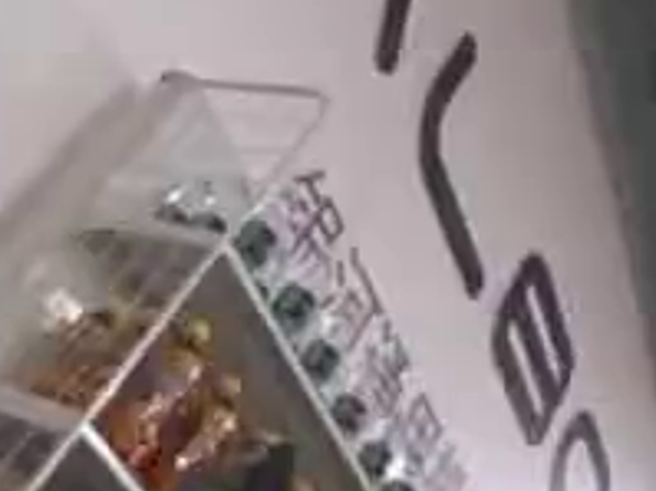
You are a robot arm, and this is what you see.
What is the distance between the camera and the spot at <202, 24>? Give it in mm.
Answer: Looks like 1287 mm.
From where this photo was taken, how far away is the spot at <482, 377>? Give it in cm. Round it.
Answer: Approximately 191 cm.
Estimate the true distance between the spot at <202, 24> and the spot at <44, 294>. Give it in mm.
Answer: Approximately 380 mm.
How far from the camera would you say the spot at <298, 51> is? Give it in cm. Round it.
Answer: Somewhere near 143 cm.
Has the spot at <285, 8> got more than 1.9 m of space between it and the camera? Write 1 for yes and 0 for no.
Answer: 0
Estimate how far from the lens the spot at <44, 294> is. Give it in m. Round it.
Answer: Roughly 1.09 m from the viewpoint.
